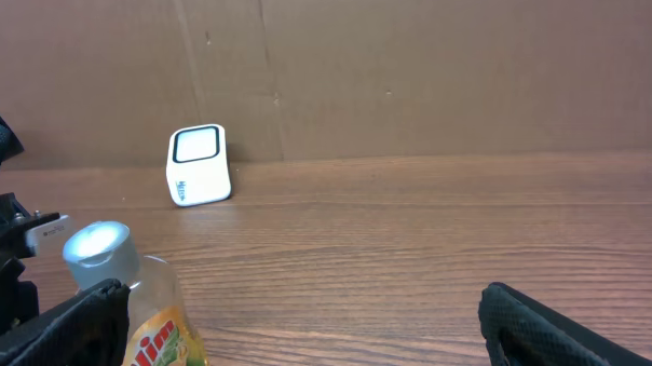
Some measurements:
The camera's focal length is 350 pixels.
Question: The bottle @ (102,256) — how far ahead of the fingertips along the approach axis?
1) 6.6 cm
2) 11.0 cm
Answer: 1)

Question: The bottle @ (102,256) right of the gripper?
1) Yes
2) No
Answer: 2)

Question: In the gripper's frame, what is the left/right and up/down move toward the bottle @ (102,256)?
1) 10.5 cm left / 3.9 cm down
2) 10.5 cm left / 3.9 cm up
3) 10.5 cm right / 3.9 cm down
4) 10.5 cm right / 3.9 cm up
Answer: 1)

